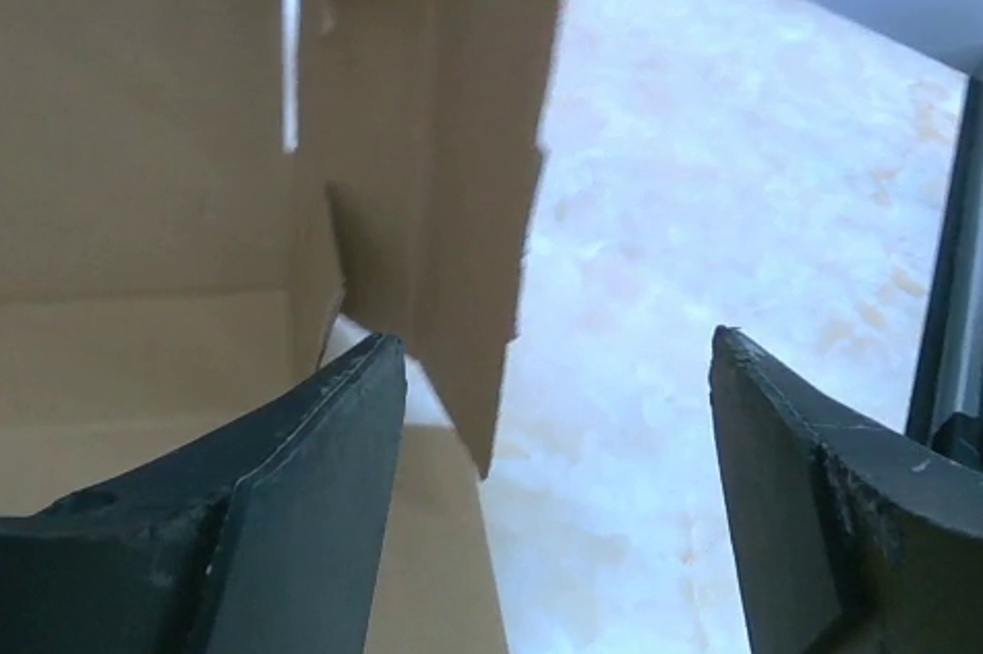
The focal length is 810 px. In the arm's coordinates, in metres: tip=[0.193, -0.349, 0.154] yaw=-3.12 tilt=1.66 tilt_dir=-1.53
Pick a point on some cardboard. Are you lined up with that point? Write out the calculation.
Cardboard: at (116, 265)
Going straight down, the gripper lands at: (455, 628)
Error right in the picture ≈ -0.133 m
Error up in the picture ≈ 0.104 m
Picture right, in the arm's axes = (cos(yaw), sin(yaw)) = (cos(-3.12), sin(-3.12)) = (-1.000, -0.022)
Picture up, in the arm's axes = (-sin(yaw), cos(yaw)) = (0.022, -1.000)
Move = error right · picture right + error up · picture up = -0.133 · (-1.000, -0.022) + 0.104 · (0.022, -1.000) = (0.135, -0.101) m
Goal = tip + move = (0.193, -0.349) + (0.135, -0.101) = (0.328, -0.450) m
Length of the move = √(0.135² + (-0.101)²) = 0.169 m
Lined up (within 0.02 m)? 0.169 ≥ 0.02, so no
